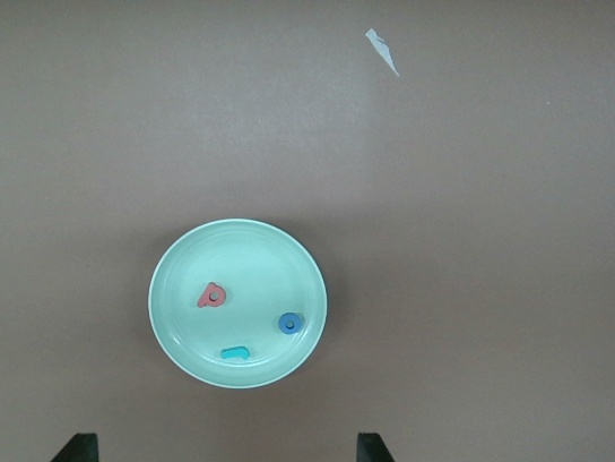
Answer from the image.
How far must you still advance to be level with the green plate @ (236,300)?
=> 34.9 cm.
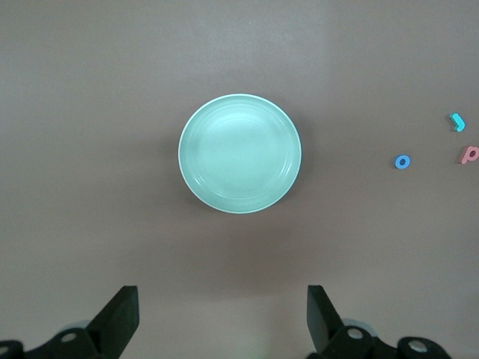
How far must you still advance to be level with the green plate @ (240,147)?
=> 33.3 cm.
